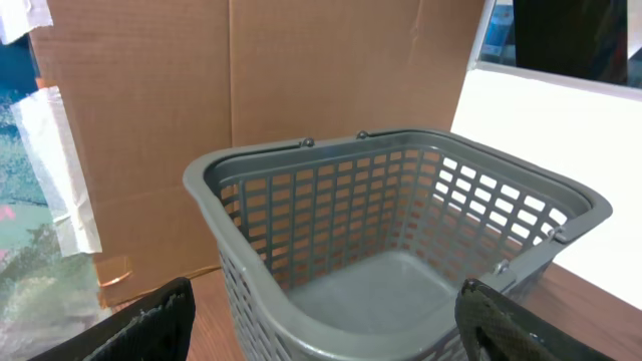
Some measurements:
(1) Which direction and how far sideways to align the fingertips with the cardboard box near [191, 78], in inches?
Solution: 6.9 inches left.
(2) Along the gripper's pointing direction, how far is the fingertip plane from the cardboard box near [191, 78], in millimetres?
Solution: Approximately 373 millimetres.
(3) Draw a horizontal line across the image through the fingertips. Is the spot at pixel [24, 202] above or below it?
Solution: Above.
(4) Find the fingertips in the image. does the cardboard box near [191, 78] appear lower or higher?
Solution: Higher.
